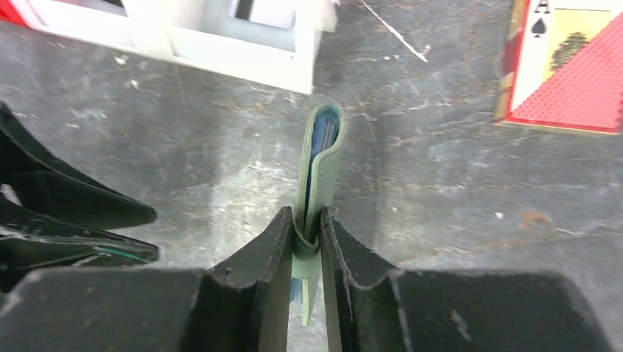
Say which is more distant from the camera: the spot at pixel column 166, row 299 or the spot at pixel column 541, row 141.
The spot at pixel column 541, row 141
Estimate depth: the spot at pixel column 531, row 154.
22 cm
From where this photo was taken, how far away is the spot at pixel column 213, row 26?
25 cm
Kindly provide the distance between the spot at pixel column 166, row 299 and the spot at pixel column 213, row 26.
27 cm
What depth would a depth sensor at the camera report for the spot at pixel column 164, row 265?
28 cm
Using depth, how far is the spot at pixel column 177, row 53 from the spot at pixel column 164, row 265?
18 cm
Between the spot at pixel column 177, row 53 and the spot at pixel column 29, row 221, what's closest to the camera?
The spot at pixel column 29, row 221
